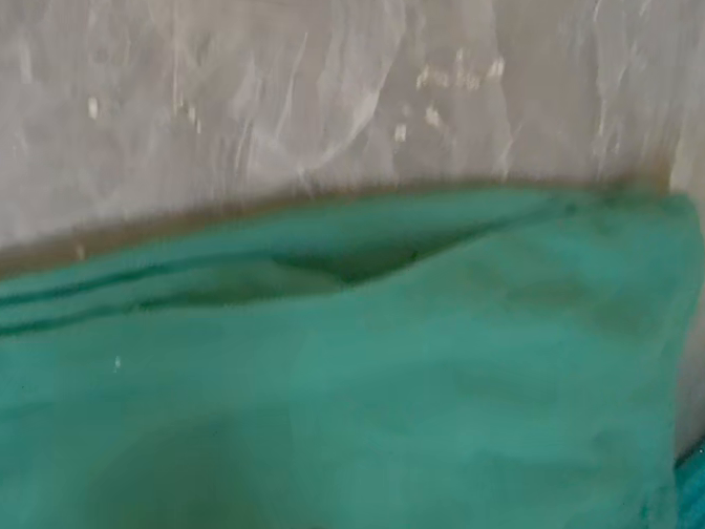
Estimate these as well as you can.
> Tell me the distance from the viewpoint to the spot at pixel (640, 133).
48.5 cm
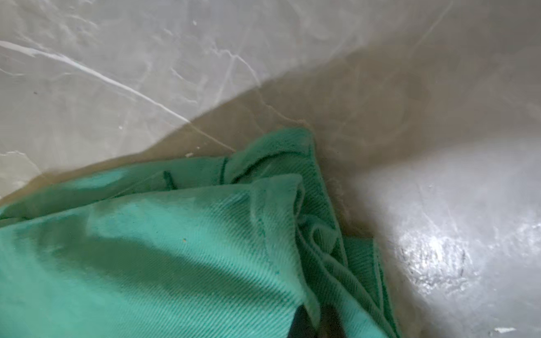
> Tell me the distance from the viewpoint to the spot at pixel (468, 336).
12.6 cm
